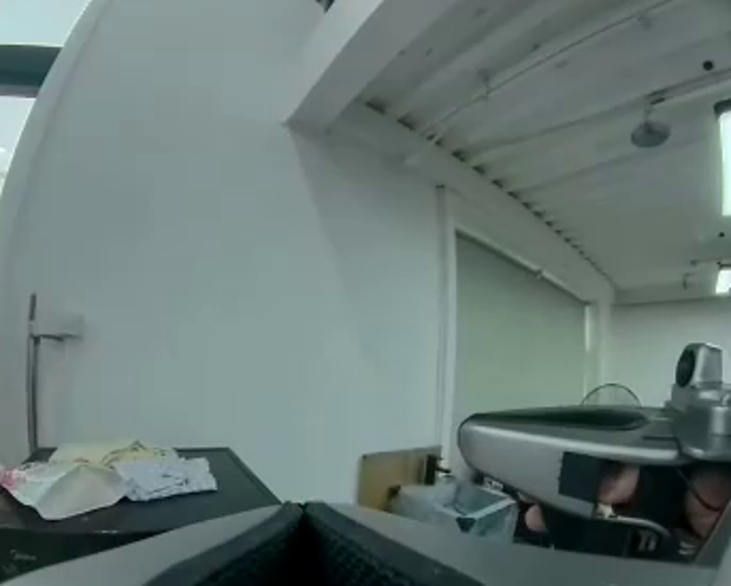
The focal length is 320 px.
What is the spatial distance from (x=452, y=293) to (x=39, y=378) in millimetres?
2185

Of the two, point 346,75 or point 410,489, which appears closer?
point 346,75

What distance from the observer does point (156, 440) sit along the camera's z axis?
0.929 metres

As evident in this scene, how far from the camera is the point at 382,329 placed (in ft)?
5.662

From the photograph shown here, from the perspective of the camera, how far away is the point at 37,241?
776mm

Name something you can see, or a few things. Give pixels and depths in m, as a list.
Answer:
- machine (45, 546): 0.232 m

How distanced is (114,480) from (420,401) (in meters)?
1.674

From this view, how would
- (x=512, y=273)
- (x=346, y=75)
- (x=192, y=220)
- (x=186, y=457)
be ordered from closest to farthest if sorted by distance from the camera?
(x=186, y=457), (x=192, y=220), (x=346, y=75), (x=512, y=273)

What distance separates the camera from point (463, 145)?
220.1 centimetres

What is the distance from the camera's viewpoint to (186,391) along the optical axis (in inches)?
40.83

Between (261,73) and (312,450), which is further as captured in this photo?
(261,73)

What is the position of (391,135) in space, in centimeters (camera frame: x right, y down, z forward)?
(17.1, -93.5, 190.4)

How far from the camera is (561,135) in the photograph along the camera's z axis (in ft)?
6.430

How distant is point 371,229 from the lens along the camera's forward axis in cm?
178.1

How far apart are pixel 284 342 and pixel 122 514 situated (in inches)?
39.23

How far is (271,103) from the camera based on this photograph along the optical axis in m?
1.500

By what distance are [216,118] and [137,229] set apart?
0.641 metres

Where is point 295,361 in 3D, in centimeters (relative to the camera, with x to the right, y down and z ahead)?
(-30.2, 29.5, 135.9)
